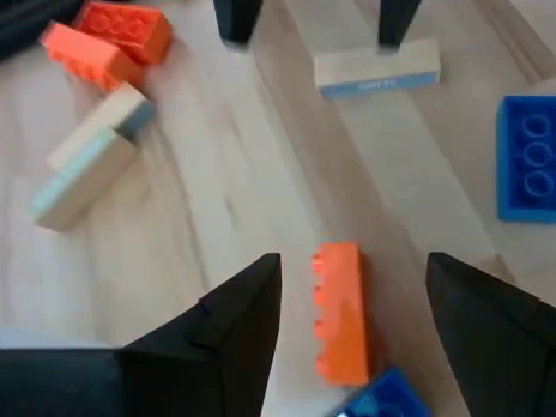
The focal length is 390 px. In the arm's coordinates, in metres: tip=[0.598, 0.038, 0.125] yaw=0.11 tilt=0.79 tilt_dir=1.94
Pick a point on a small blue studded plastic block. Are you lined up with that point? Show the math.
Small blue studded plastic block: pixel (387, 399)
Where the gripper would land if lowered vertically: (387, 317)
Gap right in the picture ≈ -0.001 m
Gap up in the picture ≈ -0.037 m
Picture right, in the arm's axes = (cos(yaw), sin(yaw)) = (cos(0.11), sin(0.11)) = (0.994, 0.110)
Picture up, in the arm's axes = (-sin(yaw), cos(yaw)) = (-0.110, 0.994)
Move = gap right × picture right + gap up × picture up = -0.001 × (0.994, 0.110) + (-0.037) × (-0.110, 0.994) = (0.003, -0.037) m
Goal = tip + move = (0.598, 0.038) + (0.003, -0.037) = (0.601, 0.001) m
Length of the move = √(0.003² + (-0.037)²) = 0.037 m
Lined up (within 0.02 m)? 0.037 ≥ 0.02, so no
